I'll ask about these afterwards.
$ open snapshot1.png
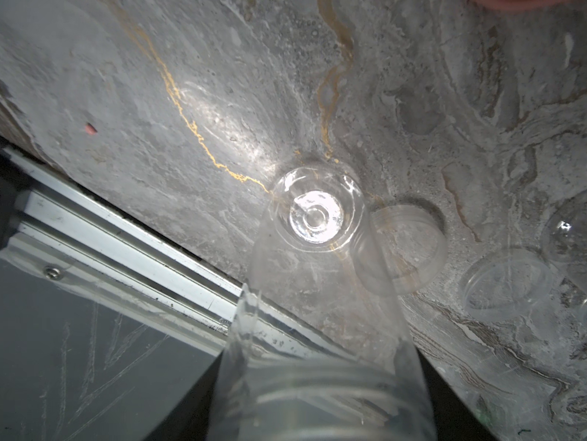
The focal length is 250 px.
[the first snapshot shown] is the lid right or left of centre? Right.
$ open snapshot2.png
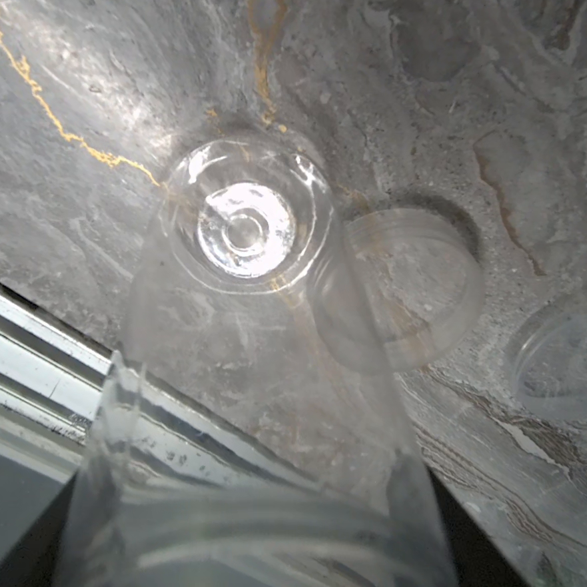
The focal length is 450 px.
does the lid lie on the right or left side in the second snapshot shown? Right.
